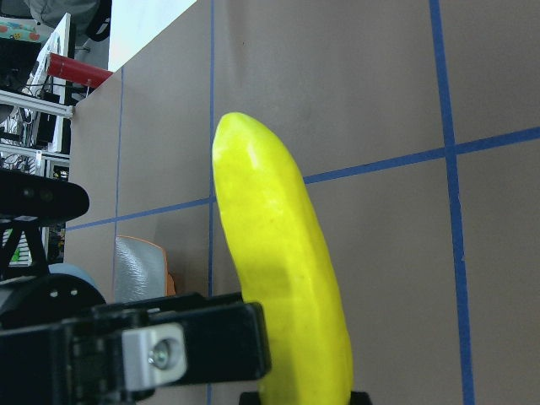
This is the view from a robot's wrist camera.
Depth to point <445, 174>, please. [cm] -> 37.9
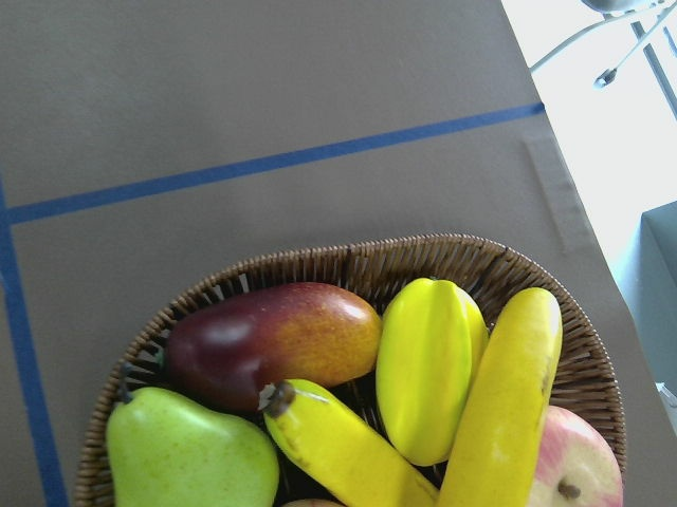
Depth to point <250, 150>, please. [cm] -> 34.1
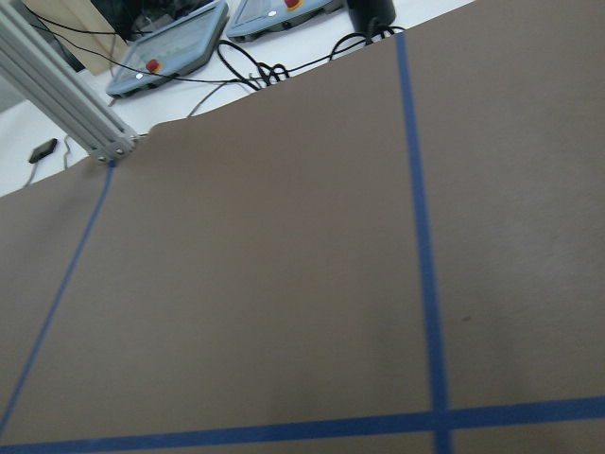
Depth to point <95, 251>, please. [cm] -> 53.7
